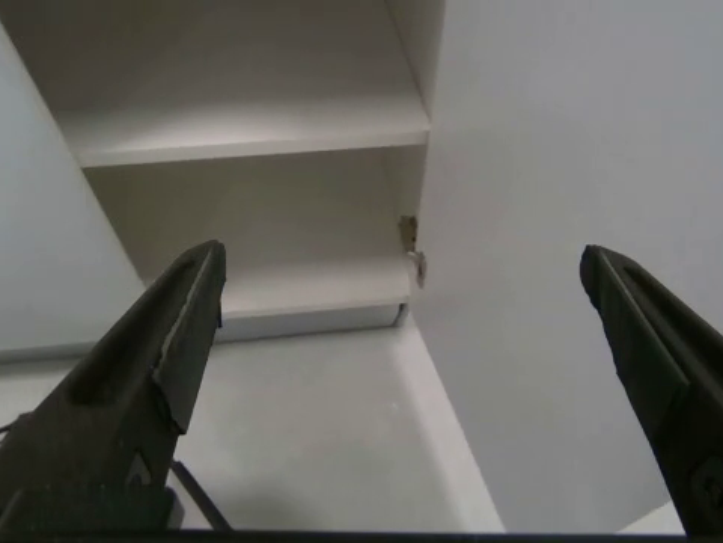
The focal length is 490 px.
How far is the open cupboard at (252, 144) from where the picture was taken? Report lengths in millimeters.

530

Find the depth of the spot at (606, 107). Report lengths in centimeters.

26.1

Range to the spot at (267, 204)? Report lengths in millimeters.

832

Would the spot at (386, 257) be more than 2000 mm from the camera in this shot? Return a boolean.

False

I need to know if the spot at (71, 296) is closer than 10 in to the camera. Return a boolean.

False

